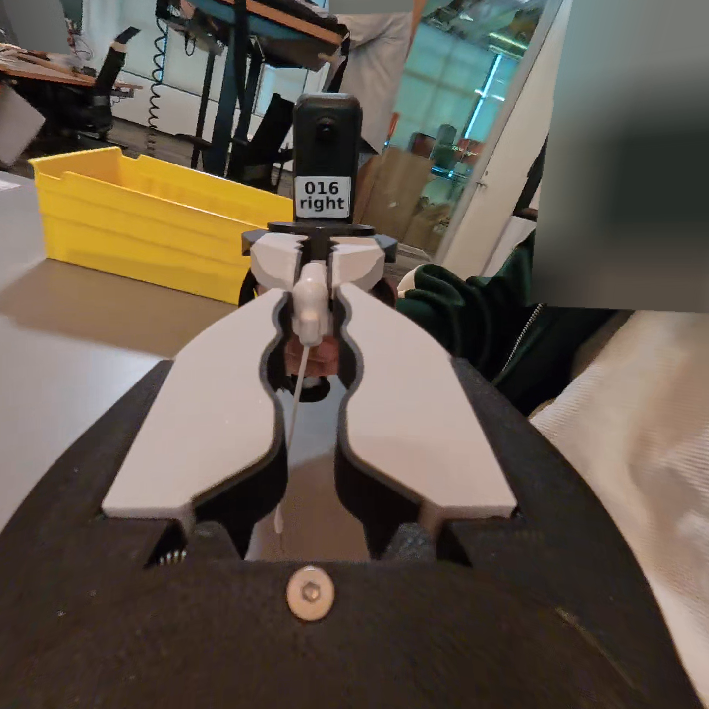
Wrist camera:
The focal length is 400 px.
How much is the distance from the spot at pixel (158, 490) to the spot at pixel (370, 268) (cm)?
~13.4 centimeters
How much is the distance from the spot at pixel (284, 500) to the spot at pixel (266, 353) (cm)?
~19.0 centimeters
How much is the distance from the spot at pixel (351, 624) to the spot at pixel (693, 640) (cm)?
~24.0 centimeters
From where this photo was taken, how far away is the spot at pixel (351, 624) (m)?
~0.050 meters
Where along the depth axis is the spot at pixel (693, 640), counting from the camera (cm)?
~20.9 centimeters
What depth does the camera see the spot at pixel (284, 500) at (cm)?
~25.9 centimeters
